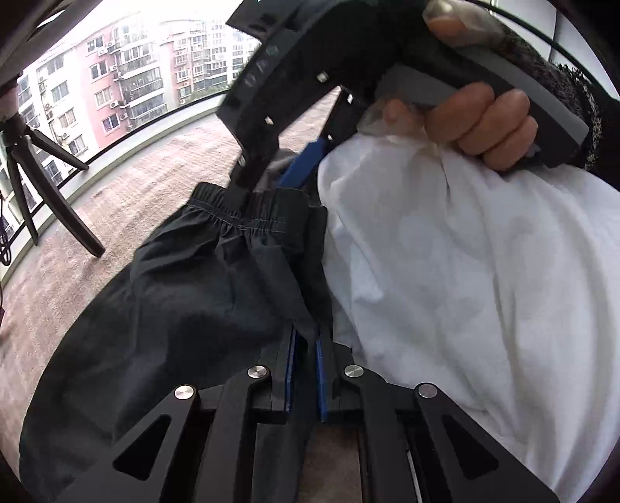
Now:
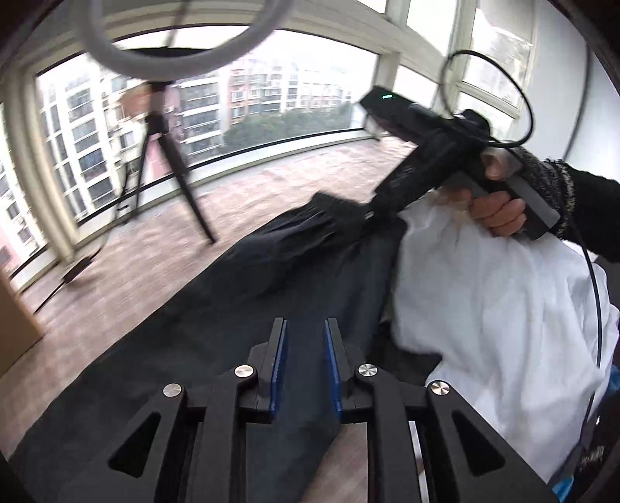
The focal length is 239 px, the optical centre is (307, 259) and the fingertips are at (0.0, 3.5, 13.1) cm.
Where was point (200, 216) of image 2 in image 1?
[83, 227]
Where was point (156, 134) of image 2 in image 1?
[14, 145]
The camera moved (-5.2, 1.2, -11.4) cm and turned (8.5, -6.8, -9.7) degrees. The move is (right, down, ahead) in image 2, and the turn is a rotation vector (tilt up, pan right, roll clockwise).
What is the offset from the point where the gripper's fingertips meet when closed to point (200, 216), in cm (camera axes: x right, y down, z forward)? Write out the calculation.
Same point in image 1: (83, 227)
Lens distortion: too large to triangulate
Depth ≈ 28.3 cm
Right of the camera ≈ -13.8 cm
Down from the camera ≈ -5.6 cm
Offset = (right, down, depth) − fingertips = (-13.8, -5.6, 28.3) − (0.0, 3.5, 13.1) = (-13.8, -9.1, 15.2) cm
Between the fingers? no
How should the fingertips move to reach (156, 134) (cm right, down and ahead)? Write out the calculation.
Same point in image 1: (14, 145)
Lens distortion: too large to triangulate
Depth ≈ 20.6 cm
Right of the camera ≈ -17.4 cm
Down from the camera ≈ -14.3 cm
Offset = (right, down, depth) − fingertips = (-17.4, -14.3, 20.6) − (0.0, 3.5, 13.1) = (-17.4, -17.8, 7.5) cm
Between the fingers? no
